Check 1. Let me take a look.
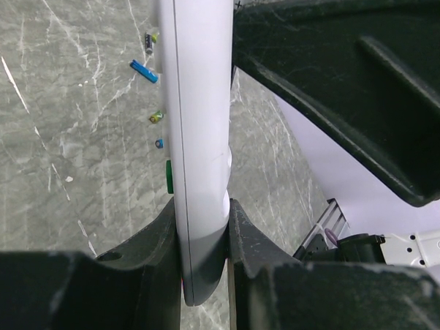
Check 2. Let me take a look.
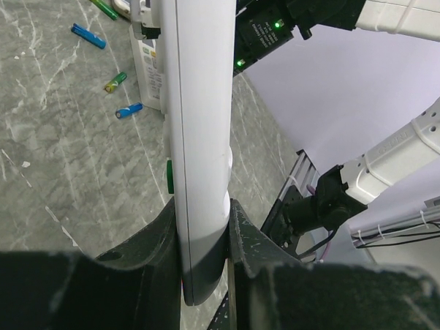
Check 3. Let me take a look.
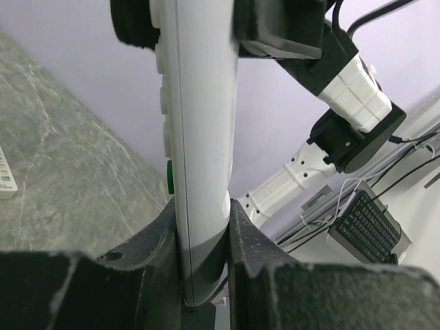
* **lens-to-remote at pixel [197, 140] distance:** 79 mm
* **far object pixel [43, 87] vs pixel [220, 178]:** pixel [43, 87]
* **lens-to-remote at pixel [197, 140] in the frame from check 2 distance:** 79 mm
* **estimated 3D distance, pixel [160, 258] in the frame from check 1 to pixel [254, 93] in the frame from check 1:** 641 mm
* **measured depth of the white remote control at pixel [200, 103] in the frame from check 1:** 72 mm
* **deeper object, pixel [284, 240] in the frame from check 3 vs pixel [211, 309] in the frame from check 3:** pixel [284, 240] in the frame from check 3
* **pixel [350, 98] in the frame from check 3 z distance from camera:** 343 mm
